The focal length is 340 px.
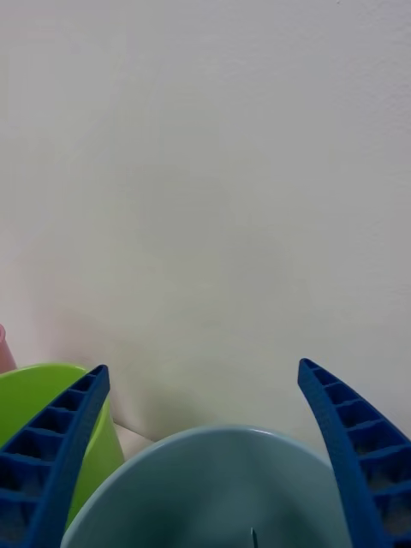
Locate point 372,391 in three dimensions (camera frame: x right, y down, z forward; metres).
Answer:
(0.141, 0.095, 0.276)

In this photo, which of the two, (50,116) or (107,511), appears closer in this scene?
(107,511)

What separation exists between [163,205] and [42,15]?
19.8 centimetres

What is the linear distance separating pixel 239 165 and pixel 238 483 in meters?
0.232

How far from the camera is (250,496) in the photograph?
0.235m

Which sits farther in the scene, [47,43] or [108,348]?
[108,348]

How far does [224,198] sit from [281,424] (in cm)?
23.7

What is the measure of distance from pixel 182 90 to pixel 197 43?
0.033m

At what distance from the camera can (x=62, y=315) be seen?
46.4cm

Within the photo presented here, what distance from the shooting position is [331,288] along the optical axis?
26.0 cm

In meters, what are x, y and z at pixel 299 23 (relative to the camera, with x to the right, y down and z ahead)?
(0.061, -0.159, 0.208)

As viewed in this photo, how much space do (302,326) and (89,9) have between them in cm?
31.6

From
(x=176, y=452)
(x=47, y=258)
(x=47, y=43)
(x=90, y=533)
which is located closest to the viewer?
(x=90, y=533)

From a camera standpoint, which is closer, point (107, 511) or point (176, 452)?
point (107, 511)

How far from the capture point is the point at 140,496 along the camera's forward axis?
214mm

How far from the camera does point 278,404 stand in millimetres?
338

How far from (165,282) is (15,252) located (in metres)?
0.254

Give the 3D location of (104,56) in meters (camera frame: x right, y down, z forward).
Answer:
(-0.082, -0.186, 0.280)

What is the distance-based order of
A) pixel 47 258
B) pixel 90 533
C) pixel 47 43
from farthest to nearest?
pixel 47 258, pixel 47 43, pixel 90 533

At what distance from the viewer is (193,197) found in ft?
0.957

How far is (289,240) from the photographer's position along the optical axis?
0.264 metres

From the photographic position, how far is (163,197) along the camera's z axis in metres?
0.307

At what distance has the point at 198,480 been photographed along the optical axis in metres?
0.231
